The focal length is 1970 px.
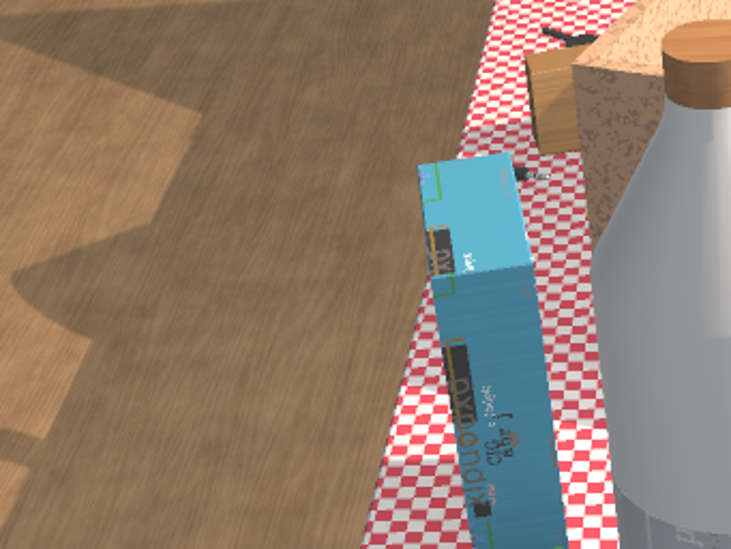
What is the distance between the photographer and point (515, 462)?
82.0 cm

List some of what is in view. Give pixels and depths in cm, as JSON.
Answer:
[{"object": "box", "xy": [494, 359], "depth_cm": 79.3}]

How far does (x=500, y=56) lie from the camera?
1.309 metres

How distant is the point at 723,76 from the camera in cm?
58.0

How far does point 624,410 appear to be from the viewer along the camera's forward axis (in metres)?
0.636
